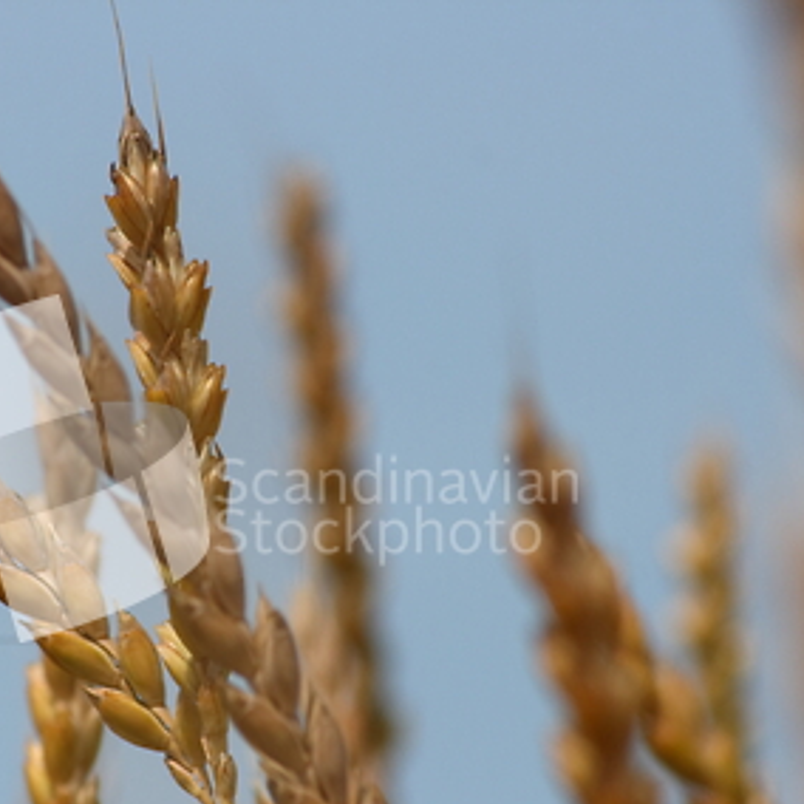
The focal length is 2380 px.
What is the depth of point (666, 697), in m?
0.25
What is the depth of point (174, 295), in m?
0.20
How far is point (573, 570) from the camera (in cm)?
24.2
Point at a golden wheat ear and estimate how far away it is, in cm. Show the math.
Pixel: (332, 485)
Opposite edges: (304, 174), (360, 762)
Size in the image = sqrt((360 - 304)**2 + (762 - 174)**2) = 591 px
Physical size ~ 9.5 cm
Distance from the camera = focal length * physical size / size in the image = 2380 * 9.5 / 591 = 38.3 cm
